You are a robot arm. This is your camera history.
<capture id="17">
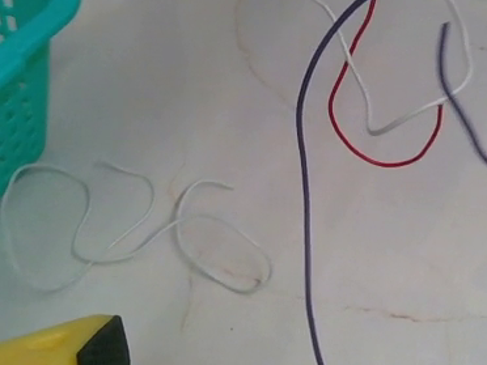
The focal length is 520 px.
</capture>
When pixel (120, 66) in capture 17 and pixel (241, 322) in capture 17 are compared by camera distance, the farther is pixel (120, 66) in capture 17.
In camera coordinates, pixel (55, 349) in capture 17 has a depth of 0.083 metres.
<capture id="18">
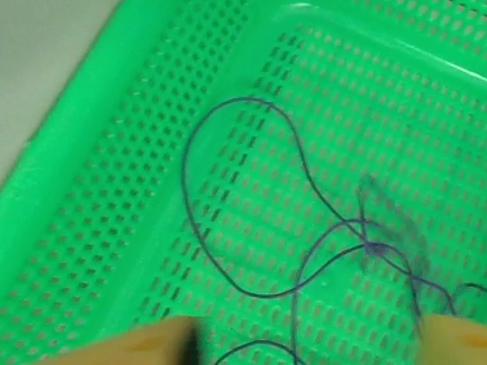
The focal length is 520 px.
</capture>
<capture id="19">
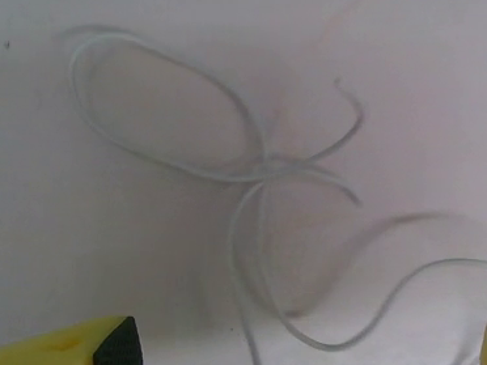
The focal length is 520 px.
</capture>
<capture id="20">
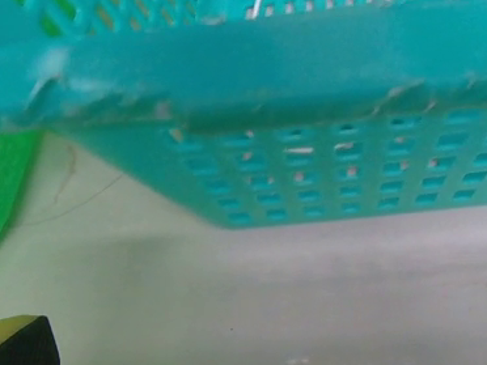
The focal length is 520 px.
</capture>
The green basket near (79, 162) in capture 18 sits 0.209 metres from the camera.
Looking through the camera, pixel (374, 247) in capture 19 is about 0.153 metres away.
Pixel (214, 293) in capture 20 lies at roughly 0.157 metres from the camera.
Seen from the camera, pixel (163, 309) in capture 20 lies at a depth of 0.158 metres.
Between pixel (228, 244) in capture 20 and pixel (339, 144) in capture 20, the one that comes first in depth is pixel (339, 144) in capture 20.
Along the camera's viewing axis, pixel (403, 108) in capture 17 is 0.349 metres out.
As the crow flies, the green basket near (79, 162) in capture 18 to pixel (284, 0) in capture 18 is 0.163 metres.
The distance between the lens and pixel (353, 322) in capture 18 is 0.277 metres.
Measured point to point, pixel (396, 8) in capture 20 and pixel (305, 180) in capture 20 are 0.064 metres apart.
